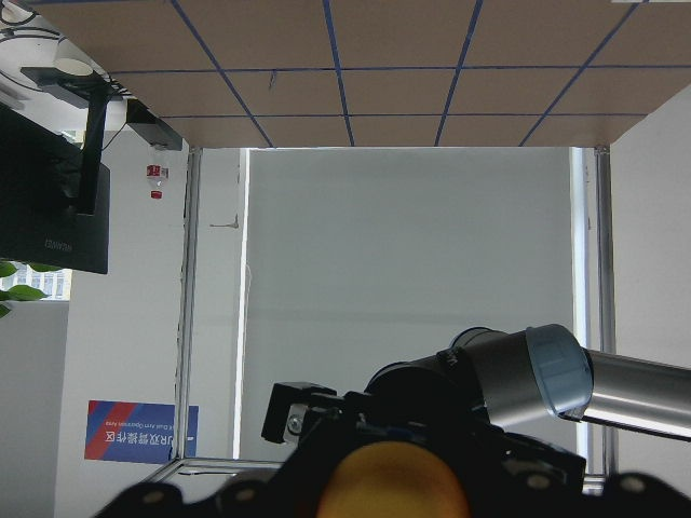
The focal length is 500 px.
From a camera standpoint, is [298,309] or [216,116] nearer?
[216,116]

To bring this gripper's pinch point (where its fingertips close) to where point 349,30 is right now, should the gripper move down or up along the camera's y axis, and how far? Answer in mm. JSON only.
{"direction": "up", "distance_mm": 451}

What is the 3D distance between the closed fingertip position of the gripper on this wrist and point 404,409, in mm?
103

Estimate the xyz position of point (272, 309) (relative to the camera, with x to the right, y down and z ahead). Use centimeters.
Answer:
(-37.0, 24.7, 247.6)

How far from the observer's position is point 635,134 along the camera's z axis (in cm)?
224.3

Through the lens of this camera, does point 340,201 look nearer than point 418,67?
No

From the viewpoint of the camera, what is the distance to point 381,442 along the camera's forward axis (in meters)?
0.124

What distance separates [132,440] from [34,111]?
1.680 meters

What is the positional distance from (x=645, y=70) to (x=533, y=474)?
1.113 m

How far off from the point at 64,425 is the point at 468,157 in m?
2.399

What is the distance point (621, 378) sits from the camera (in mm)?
502

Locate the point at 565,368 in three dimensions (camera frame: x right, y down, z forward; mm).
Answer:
(177, 89, 408)

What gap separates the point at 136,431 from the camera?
2.449 meters

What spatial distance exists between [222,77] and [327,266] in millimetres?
1479

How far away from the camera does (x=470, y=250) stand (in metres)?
2.367

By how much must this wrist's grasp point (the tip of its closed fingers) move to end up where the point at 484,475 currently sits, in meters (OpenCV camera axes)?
(0.019, -0.008, -0.045)

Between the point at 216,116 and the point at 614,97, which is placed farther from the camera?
the point at 216,116

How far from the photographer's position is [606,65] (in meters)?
0.969

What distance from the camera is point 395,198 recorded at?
2.437 meters

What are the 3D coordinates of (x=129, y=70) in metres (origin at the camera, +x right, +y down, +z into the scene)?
(-0.445, -0.384, 1.020)

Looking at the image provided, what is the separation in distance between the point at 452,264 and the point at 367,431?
2.292 m

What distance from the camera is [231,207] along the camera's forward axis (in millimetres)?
2542

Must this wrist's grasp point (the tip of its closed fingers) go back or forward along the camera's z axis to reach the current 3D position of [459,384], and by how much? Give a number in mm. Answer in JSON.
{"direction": "forward", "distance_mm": 245}

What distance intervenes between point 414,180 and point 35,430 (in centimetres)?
233.1

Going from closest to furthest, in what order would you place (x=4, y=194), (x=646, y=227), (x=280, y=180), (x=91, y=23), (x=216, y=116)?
(x=91, y=23) < (x=4, y=194) < (x=216, y=116) < (x=646, y=227) < (x=280, y=180)

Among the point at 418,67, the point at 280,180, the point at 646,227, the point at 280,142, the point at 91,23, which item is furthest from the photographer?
the point at 280,180

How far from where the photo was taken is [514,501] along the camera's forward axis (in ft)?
0.349
